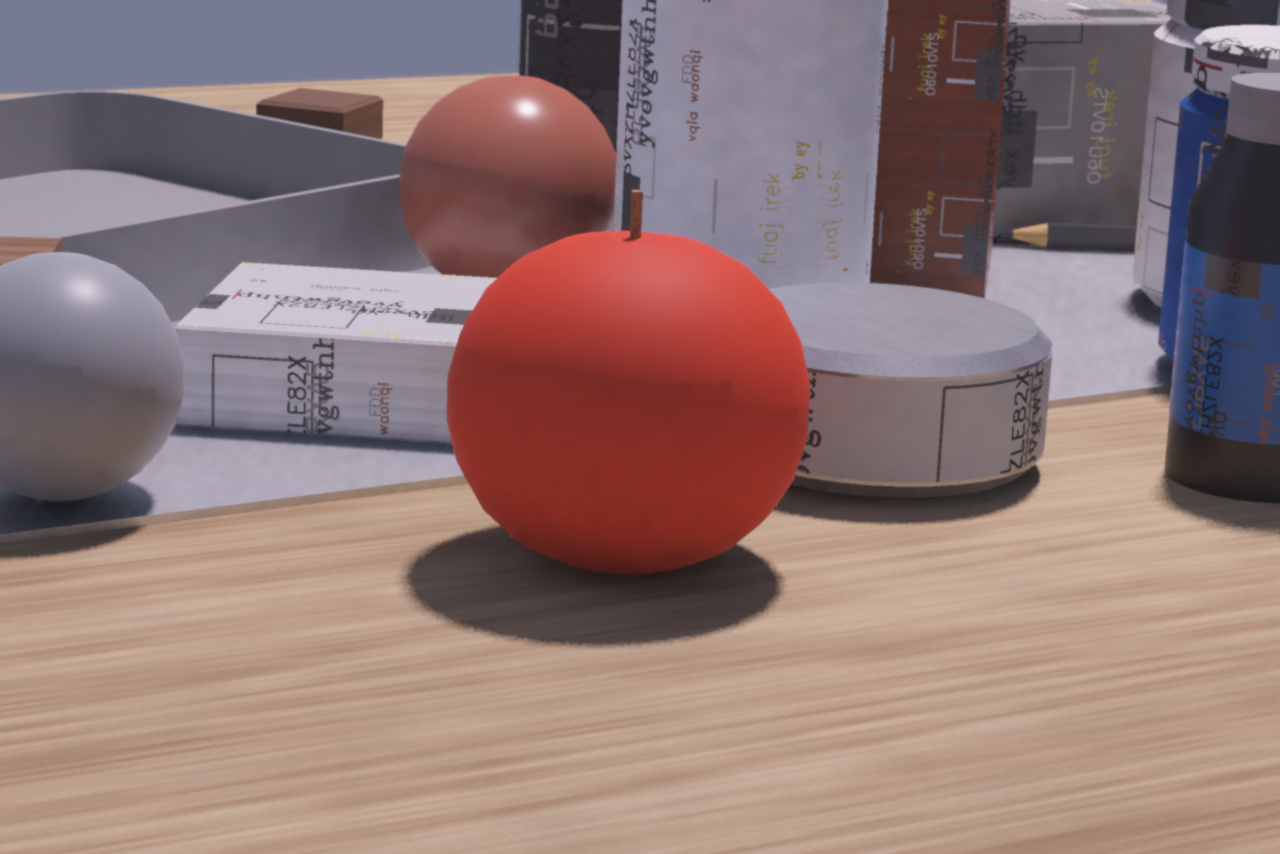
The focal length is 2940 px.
(1) How far from the camera would you say the box at 325,352 is? Tell me briefly.
Solution: Somewhere near 73.1 centimetres.
(2) What's the depth to the ball at 504,175? Tell me briefly.
Solution: 85.0 centimetres or so.
(3) how far away is the can at 917,389 from the camera in this shot
Tell me briefly.
Solution: Looks like 69.6 centimetres.
